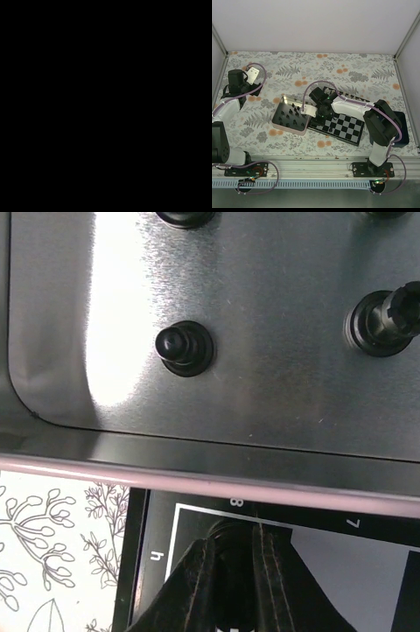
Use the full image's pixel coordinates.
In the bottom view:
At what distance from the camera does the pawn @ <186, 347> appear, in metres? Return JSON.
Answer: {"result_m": 0.093}
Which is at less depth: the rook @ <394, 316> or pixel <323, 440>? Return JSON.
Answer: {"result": "rook @ <394, 316>"}
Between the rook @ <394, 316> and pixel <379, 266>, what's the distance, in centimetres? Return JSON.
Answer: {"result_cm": 3.3}
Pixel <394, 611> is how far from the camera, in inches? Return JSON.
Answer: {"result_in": 3.9}
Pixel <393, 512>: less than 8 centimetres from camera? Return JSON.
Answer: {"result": true}
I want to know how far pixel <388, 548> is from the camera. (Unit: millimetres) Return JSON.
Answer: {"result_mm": 98}
